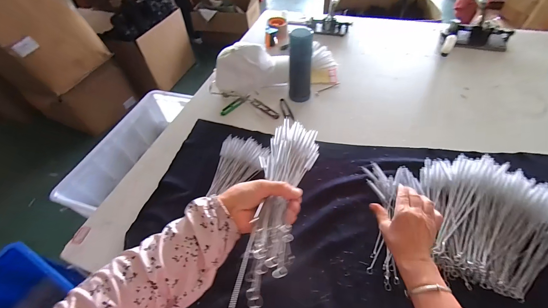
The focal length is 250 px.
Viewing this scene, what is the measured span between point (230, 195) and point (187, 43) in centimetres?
193.4

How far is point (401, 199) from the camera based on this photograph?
17.46 inches

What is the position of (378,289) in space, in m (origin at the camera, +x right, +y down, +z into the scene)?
(0.180, 0.233, 0.431)

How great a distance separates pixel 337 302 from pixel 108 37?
1709 mm

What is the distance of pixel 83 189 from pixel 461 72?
134.9cm

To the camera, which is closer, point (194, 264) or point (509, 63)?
point (194, 264)

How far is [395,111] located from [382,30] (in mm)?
449

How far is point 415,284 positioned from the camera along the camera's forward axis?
36.5 centimetres

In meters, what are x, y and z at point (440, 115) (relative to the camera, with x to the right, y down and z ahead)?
(0.463, -0.107, 0.696)

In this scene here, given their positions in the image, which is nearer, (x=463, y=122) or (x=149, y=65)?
(x=463, y=122)

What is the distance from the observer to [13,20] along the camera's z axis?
1065 millimetres

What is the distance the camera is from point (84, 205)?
889 millimetres

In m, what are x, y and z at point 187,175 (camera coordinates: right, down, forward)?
(-0.210, 0.052, 0.609)

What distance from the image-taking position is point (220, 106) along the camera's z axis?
75.3 centimetres

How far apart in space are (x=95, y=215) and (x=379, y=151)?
670 millimetres

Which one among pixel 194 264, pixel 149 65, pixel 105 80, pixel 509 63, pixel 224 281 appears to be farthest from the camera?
pixel 149 65

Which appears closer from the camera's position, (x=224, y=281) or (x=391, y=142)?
(x=224, y=281)

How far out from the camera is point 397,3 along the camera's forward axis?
1483 mm

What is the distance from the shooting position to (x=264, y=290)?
424 mm

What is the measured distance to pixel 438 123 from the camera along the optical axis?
0.67 metres

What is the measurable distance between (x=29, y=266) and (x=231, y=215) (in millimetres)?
864

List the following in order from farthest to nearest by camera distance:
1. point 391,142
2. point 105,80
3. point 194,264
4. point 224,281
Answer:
point 105,80 > point 391,142 > point 224,281 > point 194,264

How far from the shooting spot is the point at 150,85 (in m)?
1.67
